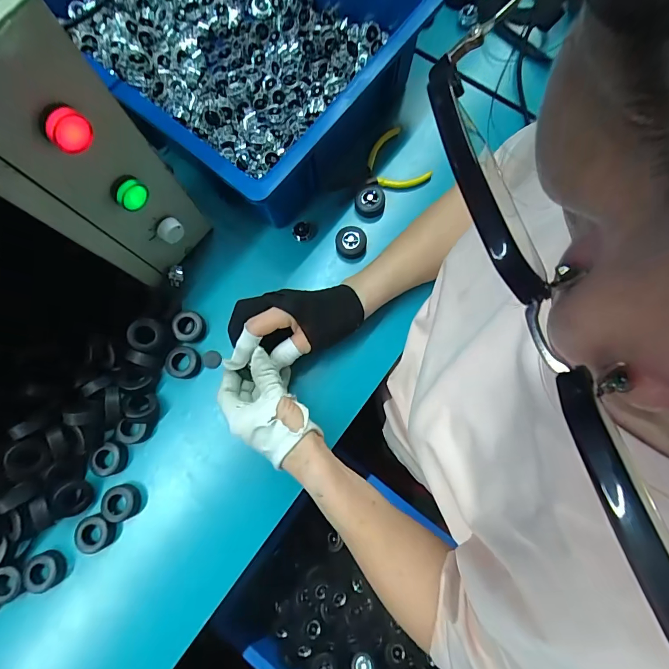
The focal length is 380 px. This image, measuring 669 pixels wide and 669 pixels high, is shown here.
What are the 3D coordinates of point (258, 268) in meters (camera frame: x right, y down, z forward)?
(-0.097, -0.085, 0.482)

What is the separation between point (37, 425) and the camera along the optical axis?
38.3 centimetres

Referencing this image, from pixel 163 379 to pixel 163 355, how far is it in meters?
0.031

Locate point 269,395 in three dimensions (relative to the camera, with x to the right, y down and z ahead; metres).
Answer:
(-0.063, 0.059, 0.365)

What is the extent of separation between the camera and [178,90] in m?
0.486

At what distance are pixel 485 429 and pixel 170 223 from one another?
0.362 meters

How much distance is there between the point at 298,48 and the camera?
516mm

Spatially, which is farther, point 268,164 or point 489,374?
point 268,164

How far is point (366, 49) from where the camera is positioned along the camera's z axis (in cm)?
45.8

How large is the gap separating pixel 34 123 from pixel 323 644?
27.30 inches

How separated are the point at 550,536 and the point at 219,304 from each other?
0.403 metres

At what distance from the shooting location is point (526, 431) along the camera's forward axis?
22.6 cm

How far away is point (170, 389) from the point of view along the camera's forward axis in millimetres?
449

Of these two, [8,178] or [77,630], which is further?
[77,630]

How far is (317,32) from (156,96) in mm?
232

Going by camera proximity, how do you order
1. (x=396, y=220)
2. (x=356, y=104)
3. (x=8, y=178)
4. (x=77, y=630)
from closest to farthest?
(x=8, y=178) < (x=356, y=104) < (x=396, y=220) < (x=77, y=630)

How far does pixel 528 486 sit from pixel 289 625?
1.801 feet

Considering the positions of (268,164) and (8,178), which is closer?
(8,178)

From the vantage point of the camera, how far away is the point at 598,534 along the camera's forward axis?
0.170m

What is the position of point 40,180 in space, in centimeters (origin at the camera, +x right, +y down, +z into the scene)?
(-21.7, -11.4, 27.7)

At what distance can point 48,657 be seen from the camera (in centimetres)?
51.0

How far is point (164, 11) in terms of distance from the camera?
0.512 metres

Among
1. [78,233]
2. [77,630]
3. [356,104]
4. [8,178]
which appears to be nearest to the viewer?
[8,178]
